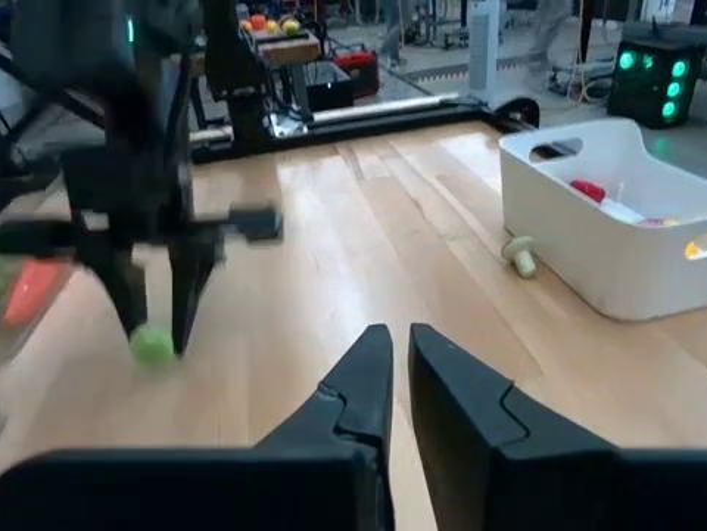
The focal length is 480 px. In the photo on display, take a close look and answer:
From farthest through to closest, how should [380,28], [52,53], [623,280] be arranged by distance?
[380,28] → [623,280] → [52,53]

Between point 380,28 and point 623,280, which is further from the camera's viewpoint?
point 380,28

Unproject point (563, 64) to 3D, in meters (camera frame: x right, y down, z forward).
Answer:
(1.775, -1.701, 4.074)

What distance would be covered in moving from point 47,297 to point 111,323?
89mm

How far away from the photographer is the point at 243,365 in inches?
13.22

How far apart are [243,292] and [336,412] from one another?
0.36 m

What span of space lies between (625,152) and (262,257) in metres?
0.36

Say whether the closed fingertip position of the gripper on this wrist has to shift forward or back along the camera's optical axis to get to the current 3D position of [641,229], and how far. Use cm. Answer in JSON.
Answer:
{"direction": "forward", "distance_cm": 18.3}

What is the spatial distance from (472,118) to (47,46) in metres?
0.65

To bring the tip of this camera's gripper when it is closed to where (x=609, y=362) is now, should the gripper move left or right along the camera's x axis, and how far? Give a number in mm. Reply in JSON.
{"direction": "right", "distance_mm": 153}

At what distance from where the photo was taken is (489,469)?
6.1 centimetres

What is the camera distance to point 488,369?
0.08 meters

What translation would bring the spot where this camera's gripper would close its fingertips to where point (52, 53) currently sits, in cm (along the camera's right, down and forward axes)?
(-16.6, -12.9, 13.9)

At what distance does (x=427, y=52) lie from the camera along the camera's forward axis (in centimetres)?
450.9

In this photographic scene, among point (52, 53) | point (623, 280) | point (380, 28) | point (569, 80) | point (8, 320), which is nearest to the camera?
point (52, 53)

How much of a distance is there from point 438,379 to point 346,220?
436 mm

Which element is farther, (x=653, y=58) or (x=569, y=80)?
(x=569, y=80)

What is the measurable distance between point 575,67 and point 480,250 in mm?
4068

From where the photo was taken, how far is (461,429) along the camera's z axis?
71 millimetres

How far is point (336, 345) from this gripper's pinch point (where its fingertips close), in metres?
0.24

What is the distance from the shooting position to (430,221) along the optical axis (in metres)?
0.49

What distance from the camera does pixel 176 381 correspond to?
1.074 ft

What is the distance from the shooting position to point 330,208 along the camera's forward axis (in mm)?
543

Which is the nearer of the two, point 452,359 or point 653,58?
point 452,359

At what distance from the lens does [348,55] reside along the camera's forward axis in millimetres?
3668

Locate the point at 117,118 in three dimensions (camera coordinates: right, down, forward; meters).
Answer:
(-0.147, -0.091, 0.298)

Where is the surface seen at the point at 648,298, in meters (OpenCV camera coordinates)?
(0.199, 0.022, 0.323)
